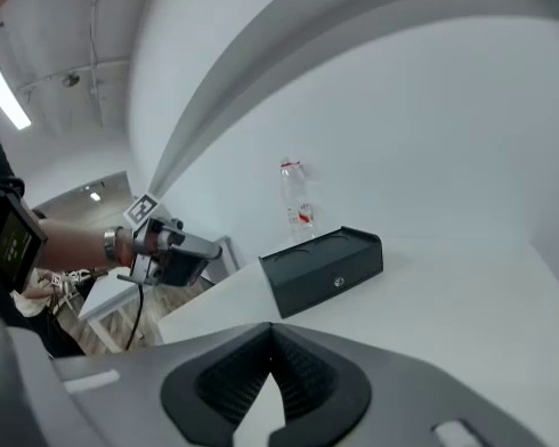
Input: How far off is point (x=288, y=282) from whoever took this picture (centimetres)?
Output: About 28.2 centimetres.
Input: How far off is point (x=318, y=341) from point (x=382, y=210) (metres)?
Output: About 0.493 metres.
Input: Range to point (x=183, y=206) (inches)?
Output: About 62.6 inches.
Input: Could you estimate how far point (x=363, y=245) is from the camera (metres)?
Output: About 0.328 metres.
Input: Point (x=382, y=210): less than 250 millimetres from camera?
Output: No.
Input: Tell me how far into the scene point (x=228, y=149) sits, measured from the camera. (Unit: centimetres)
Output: About 83.3 centimetres.
